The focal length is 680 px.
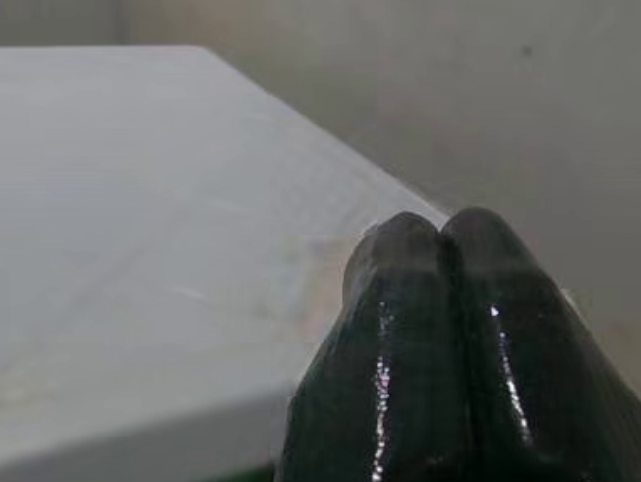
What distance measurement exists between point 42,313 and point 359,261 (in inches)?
11.52

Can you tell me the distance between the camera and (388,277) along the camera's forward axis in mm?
73

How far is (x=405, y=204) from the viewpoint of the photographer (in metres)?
0.505

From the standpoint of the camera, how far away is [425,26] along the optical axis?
756 millimetres

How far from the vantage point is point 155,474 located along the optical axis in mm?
278

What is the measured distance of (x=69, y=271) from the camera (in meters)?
0.384

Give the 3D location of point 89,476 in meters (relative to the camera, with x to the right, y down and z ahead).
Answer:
(-0.085, 0.087, 0.268)

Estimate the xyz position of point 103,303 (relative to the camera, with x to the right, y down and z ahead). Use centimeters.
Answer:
(-10.8, 3.0, 35.7)

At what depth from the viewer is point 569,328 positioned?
68 mm

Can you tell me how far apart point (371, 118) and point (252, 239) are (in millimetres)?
451

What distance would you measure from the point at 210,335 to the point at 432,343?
27.7 cm

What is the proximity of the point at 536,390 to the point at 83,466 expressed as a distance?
0.797 feet

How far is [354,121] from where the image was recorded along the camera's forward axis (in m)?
0.869

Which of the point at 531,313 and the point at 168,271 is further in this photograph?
the point at 168,271

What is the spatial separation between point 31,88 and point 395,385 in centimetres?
89.6

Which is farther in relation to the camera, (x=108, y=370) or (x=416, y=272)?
(x=108, y=370)

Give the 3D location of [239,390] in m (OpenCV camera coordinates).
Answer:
(-0.034, 0.062, 0.298)

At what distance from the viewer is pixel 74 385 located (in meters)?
0.299

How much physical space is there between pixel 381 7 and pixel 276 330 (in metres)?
0.573

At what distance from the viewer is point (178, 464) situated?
0.282 metres

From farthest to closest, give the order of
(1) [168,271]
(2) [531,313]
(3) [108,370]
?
(1) [168,271] → (3) [108,370] → (2) [531,313]

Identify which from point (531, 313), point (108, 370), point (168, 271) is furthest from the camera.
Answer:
point (168, 271)
